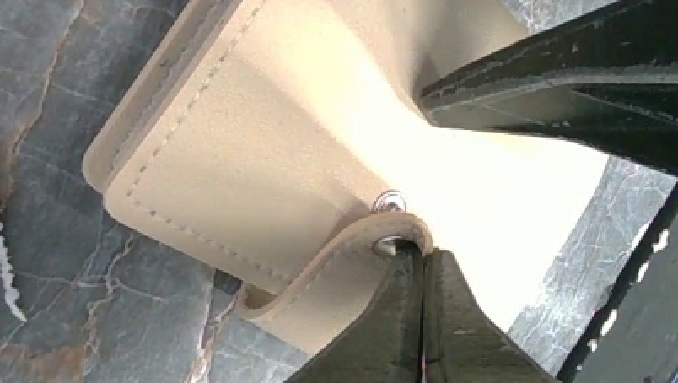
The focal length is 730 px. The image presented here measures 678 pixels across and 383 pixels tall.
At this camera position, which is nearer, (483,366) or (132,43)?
(483,366)

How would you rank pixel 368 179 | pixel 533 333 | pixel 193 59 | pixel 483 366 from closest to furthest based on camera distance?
1. pixel 483 366
2. pixel 193 59
3. pixel 368 179
4. pixel 533 333

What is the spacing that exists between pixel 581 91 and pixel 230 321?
0.278ft

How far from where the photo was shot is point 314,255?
0.462 ft

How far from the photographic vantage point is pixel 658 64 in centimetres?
9.3

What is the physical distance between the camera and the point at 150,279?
14.4cm

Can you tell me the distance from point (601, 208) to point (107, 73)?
0.484 feet

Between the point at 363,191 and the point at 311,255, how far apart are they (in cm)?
1.6

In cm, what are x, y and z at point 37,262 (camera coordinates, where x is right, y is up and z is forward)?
(-5.1, -1.2, 13.2)

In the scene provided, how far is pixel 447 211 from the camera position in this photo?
156 mm

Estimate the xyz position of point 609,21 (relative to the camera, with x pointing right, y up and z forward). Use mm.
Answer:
(40, 25, 102)

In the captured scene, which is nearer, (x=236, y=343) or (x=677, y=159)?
(x=677, y=159)

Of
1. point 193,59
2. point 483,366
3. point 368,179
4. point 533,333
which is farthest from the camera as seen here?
point 533,333

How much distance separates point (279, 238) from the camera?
137 mm

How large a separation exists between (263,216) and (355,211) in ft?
0.07

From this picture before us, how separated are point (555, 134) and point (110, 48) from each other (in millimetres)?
83

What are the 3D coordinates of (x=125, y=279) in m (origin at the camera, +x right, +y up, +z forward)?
(-0.039, -0.016, 0.141)

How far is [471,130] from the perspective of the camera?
15.4cm

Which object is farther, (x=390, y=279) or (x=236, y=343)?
(x=236, y=343)

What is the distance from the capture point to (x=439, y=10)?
0.464 ft

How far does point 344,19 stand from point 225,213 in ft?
0.13

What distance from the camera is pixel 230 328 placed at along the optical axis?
0.16 metres

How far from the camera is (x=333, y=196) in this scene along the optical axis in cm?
14.0
